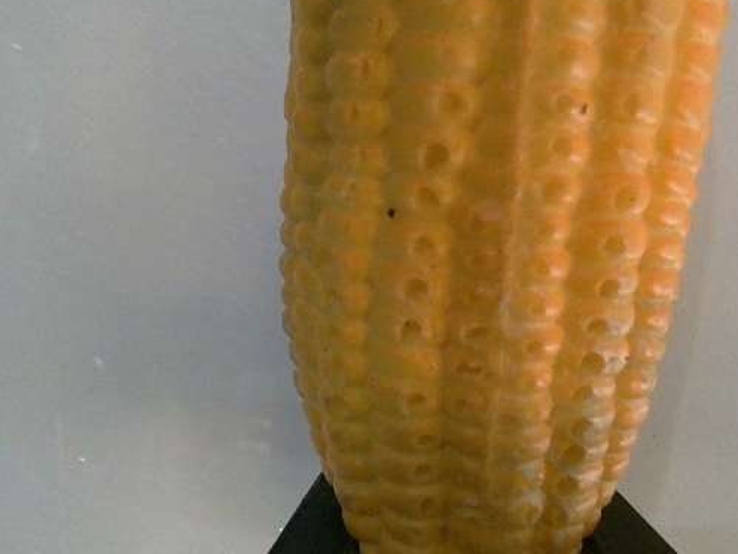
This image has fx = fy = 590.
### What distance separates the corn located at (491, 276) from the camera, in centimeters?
5.7 centimeters

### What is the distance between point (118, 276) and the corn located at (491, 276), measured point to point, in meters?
0.092 meters

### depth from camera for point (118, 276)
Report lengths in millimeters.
124 millimeters

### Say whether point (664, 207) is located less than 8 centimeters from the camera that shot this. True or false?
true

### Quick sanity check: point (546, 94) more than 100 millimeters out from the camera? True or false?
false

